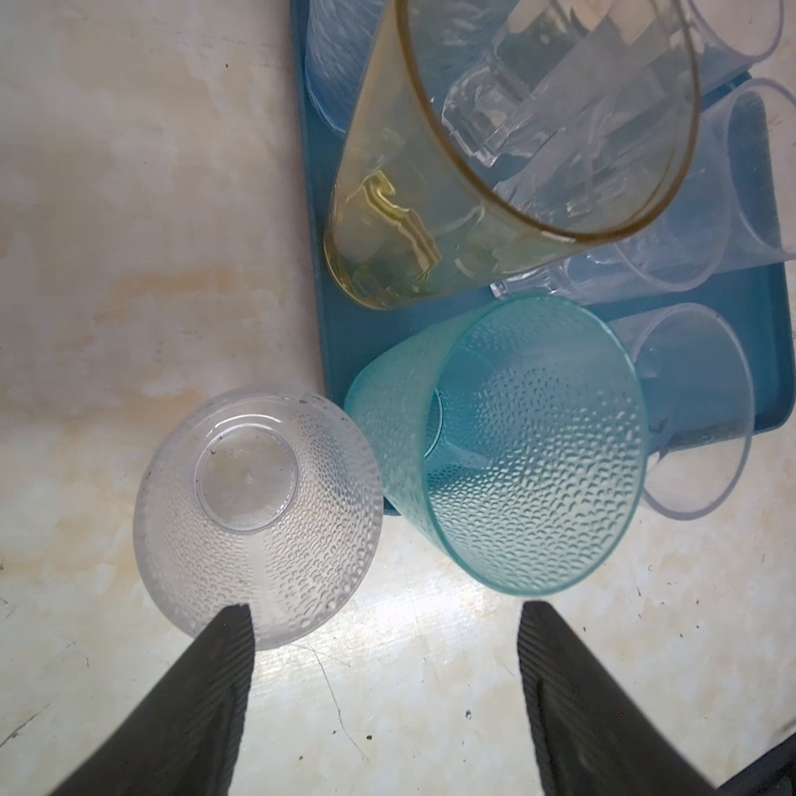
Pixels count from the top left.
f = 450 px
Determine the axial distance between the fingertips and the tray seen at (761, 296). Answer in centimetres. ~28.7 centimetres
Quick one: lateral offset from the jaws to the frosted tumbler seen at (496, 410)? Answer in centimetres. Right: 5.1 centimetres
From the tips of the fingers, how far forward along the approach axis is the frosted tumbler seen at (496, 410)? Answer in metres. ~0.107 metres
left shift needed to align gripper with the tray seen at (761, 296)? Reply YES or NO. NO
